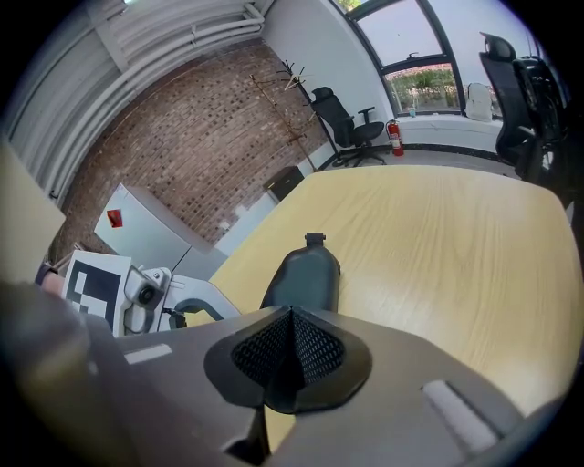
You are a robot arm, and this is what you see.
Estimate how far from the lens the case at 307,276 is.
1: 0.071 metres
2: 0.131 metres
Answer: 2
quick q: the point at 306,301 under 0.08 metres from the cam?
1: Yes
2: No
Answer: 2
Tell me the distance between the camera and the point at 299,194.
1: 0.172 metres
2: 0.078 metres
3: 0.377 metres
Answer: 3
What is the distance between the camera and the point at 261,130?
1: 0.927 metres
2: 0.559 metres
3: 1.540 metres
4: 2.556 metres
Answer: 3
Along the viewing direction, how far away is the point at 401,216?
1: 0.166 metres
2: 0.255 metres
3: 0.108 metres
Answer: 1
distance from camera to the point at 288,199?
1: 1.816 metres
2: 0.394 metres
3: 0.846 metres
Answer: 2
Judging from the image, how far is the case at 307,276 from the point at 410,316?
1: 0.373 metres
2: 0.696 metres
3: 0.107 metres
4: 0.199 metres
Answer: 3
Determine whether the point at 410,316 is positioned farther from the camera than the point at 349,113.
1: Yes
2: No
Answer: 2
